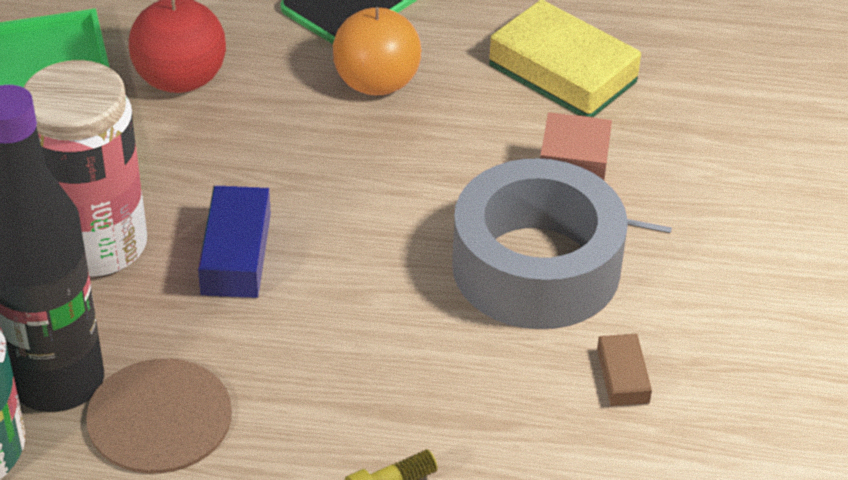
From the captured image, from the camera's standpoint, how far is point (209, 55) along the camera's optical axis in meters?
1.306

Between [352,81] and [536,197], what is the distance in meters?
0.183

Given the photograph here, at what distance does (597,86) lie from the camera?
131.0 cm

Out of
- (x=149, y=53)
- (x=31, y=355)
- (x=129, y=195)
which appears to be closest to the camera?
(x=31, y=355)

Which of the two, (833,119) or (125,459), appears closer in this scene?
(125,459)

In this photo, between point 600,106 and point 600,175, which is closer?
point 600,175

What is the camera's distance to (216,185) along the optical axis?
1229 mm

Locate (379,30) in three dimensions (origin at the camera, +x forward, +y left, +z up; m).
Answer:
(1.303, 0.033, 0.154)

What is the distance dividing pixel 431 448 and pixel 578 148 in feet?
0.839

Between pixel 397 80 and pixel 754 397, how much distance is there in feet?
1.192

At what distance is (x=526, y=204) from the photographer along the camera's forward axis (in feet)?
4.030

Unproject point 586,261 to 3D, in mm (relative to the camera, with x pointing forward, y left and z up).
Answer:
(1156, -106, -14)

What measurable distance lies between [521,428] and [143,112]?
40.1 cm

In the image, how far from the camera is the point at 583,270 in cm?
115.0

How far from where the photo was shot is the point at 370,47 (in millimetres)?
1300

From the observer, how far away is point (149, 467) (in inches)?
42.72

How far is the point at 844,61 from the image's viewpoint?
138.4 centimetres
